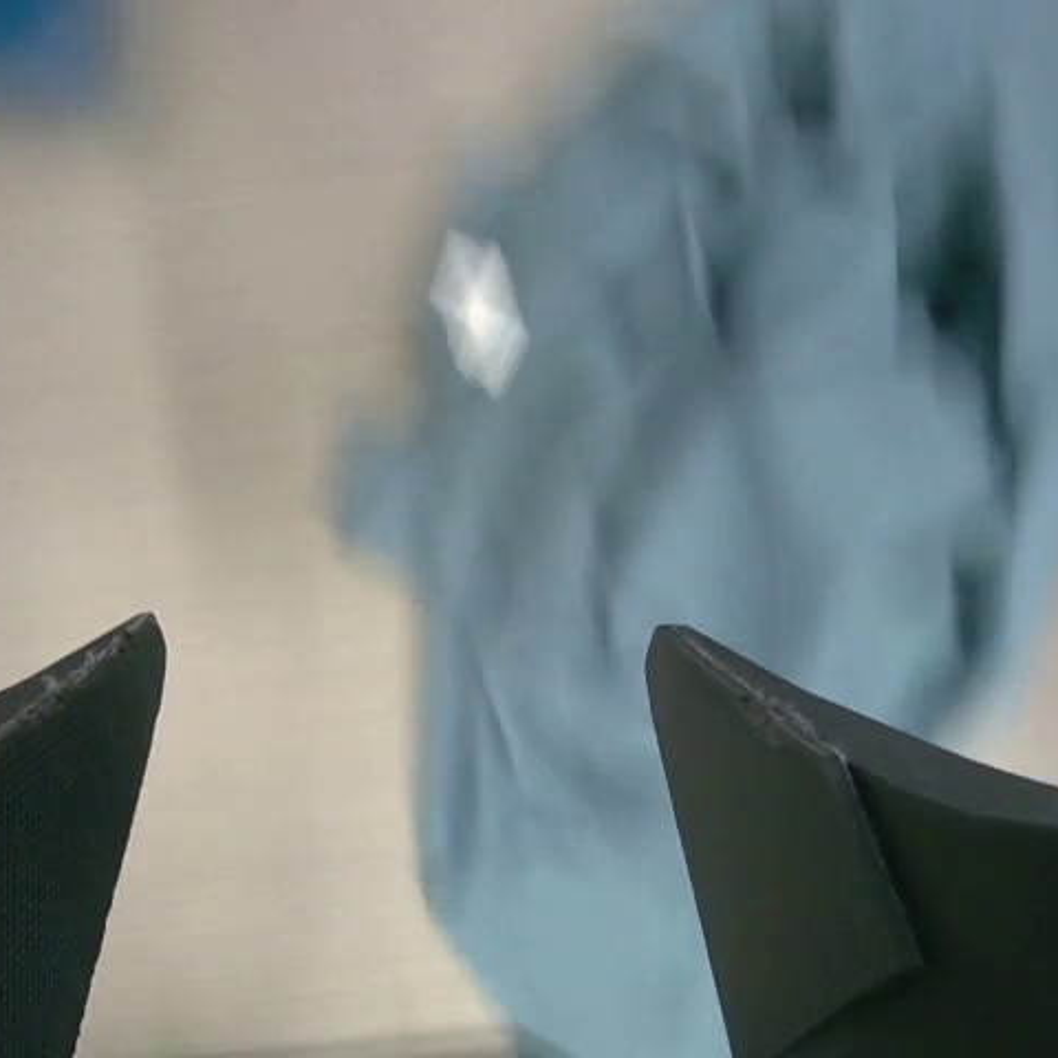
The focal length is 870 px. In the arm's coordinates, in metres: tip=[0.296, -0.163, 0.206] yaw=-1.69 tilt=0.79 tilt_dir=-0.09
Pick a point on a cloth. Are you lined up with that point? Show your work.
Cloth: at (867, 395)
Spot straight below the gripper: (430, 536)
Gap right in the image ≈ 0.135 m
Gap up in the image ≈ 0.049 m
Image right, in the arm's axes = (cos(yaw), sin(yaw)) = (cos(-1.69), sin(-1.69)) = (-0.119, -0.993)
Image up, in the arm's axes = (-sin(yaw), cos(yaw)) = (0.993, -0.119)
Move = gap right * image right + gap up * image up = 0.135 * (-0.119, -0.993) + 0.049 * (0.993, -0.119) = (0.033, -0.140) m
New position = tip + move = (0.296, -0.163) + (0.033, -0.140) = (0.329, -0.303) m
Distance to move = sqrt(0.033^2 + (-0.140)^2) = 0.144 m
Lined up (within 0.02 m)? 0.144 >= 0.02, so no
